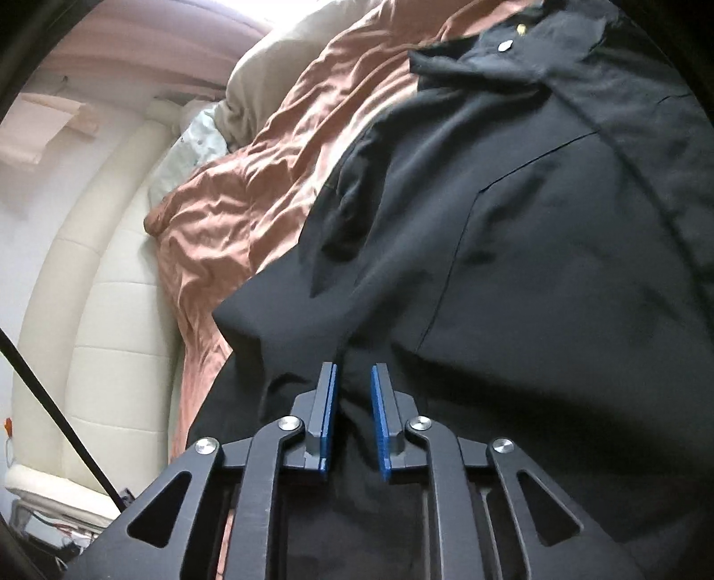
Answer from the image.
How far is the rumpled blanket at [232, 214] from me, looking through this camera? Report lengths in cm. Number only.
45.9
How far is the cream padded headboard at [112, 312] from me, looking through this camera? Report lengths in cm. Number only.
59.8
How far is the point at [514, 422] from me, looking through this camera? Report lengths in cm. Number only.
9.0
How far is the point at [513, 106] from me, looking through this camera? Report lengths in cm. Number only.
11.1
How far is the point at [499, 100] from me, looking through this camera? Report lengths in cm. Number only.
11.5
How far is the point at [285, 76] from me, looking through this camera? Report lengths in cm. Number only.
47.6
